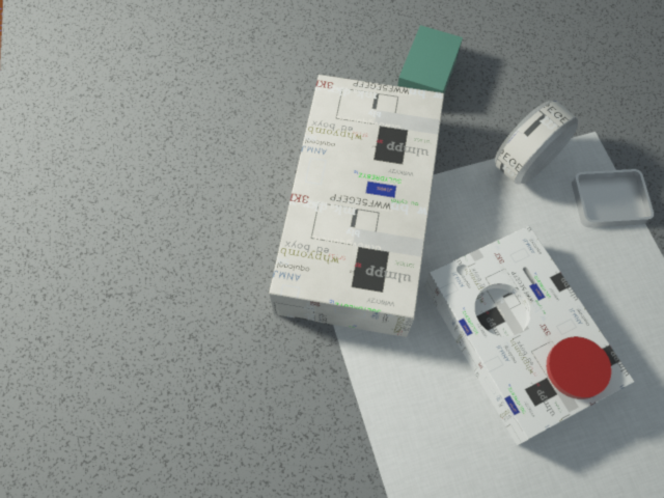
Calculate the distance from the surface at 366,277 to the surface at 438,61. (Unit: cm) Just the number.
26.8
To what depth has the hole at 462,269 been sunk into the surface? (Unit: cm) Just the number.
0.4
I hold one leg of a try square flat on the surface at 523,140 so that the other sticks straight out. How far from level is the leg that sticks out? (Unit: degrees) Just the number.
47
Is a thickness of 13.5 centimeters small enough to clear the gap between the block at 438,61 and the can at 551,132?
no
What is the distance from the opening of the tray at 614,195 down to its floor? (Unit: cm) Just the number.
1.0
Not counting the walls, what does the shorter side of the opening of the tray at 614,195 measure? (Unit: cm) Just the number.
5.3
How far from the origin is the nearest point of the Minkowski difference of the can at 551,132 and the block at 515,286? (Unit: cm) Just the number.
5.0
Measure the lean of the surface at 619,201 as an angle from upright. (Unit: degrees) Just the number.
90
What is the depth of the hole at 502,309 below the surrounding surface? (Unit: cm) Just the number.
1.3
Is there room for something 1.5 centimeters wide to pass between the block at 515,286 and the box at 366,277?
no
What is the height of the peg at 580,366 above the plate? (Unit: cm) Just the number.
0.9
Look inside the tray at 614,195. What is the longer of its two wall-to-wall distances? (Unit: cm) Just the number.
6.5
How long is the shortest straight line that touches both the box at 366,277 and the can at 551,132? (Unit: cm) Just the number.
6.1
